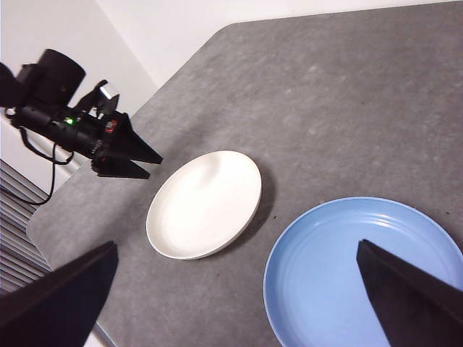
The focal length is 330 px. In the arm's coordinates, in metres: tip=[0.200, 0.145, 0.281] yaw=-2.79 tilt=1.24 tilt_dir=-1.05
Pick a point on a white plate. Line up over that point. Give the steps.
White plate: pixel (204, 204)
Spot straight below the gripper: below the picture
Error right in the picture ≈ -0.175 m
Error up in the picture ≈ 0.281 m
Picture right, in the arm's axes = (cos(yaw), sin(yaw)) = (cos(-2.79), sin(-2.79)) = (-0.939, -0.344)
Picture up, in the arm's axes = (-sin(yaw), cos(yaw)) = (0.344, -0.939)
Move = error right × picture right + error up × picture up = -0.175 × (-0.939, -0.344) + 0.281 × (0.344, -0.939) = (0.261, -0.204) m
New position = tip + move = (0.200, 0.145) + (0.261, -0.204) = (0.461, -0.059) m
Length of the move = √(0.261² + (-0.204)²) = 0.331 m
Already lined up (within 0.02 m)? 0.331 ≥ 0.02, so no
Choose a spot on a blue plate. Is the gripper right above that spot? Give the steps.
Blue plate: pixel (325, 275)
Spot straight below the gripper: below the picture
Error right in the picture ≈ -0.012 m
Error up in the picture ≈ 0.122 m
Picture right, in the arm's axes = (cos(yaw), sin(yaw)) = (cos(-2.79), sin(-2.79)) = (-0.939, -0.344)
Picture up, in the arm's axes = (-sin(yaw), cos(yaw)) = (0.344, -0.939)
Move = error right × picture right + error up × picture up = -0.012 × (-0.939, -0.344) + 0.122 × (0.344, -0.939) = (0.053, -0.110) m
New position = tip + move = (0.200, 0.145) + (0.053, -0.110) = (0.253, 0.035) m
Length of the move = √(0.053² + (-0.110)²) = 0.122 m
Lined up (within 0.02 m)? 0.122 ≥ 0.02, so no
